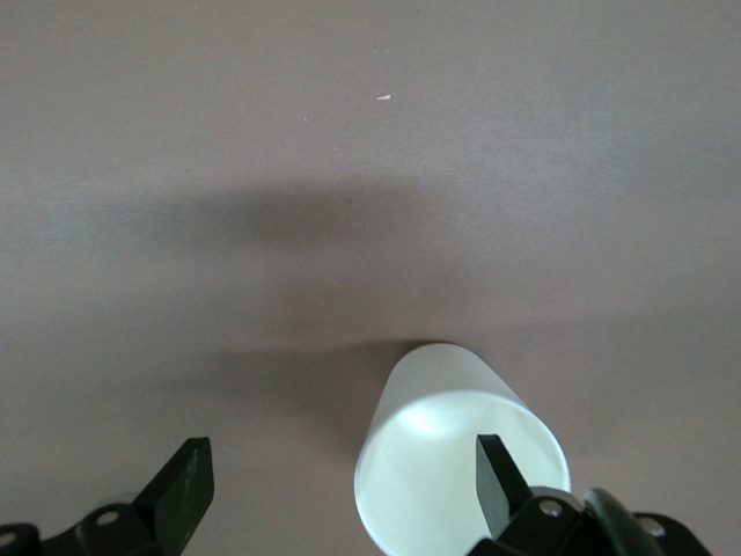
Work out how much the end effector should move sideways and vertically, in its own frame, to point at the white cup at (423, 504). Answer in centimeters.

right by 3.2 centimeters; down by 4.0 centimeters

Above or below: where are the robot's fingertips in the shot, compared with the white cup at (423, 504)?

above

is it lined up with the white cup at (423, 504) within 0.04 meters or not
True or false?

false

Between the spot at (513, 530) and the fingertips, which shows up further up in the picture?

the fingertips

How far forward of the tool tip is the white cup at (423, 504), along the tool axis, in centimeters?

~2.3 centimeters

